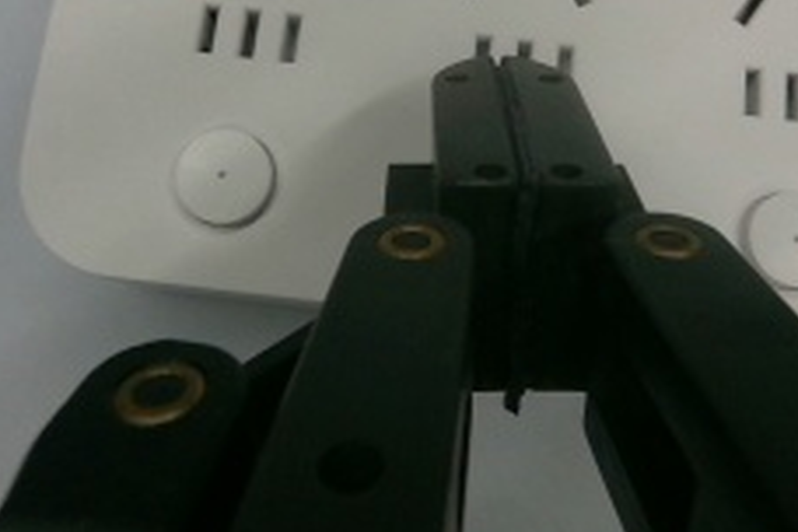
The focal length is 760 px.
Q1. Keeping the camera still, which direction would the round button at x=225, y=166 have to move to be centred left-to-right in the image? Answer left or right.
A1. Right

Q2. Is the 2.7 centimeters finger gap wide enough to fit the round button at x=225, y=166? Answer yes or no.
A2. Yes

